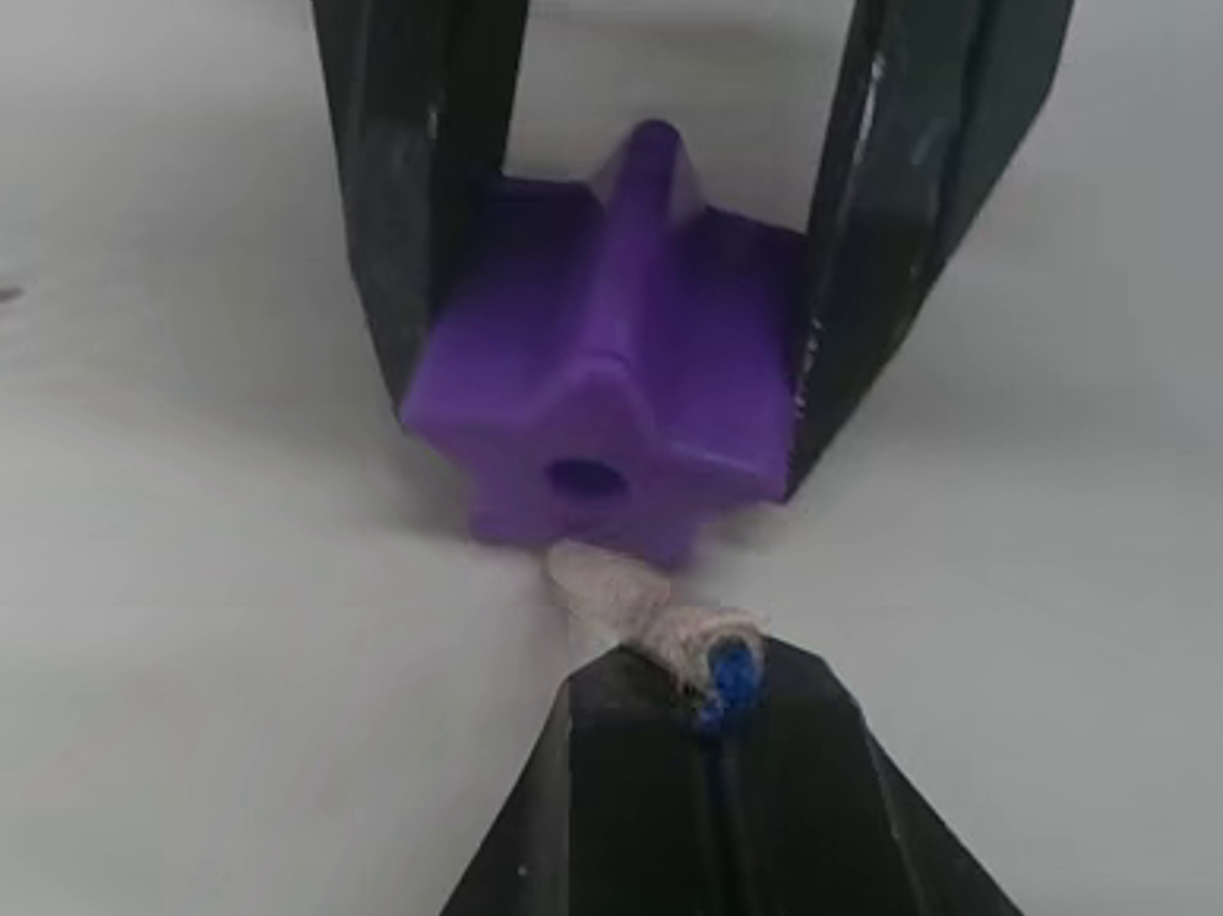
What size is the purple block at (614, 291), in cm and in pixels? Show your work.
True span: about 3.8 cm
Endpoints: (581, 540), (637, 130)
Apparent span = sqrt((637 - 581)^2 + (540 - 130)^2) = 414 px
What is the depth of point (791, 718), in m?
0.075
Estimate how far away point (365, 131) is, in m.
0.103
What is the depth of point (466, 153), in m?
0.110
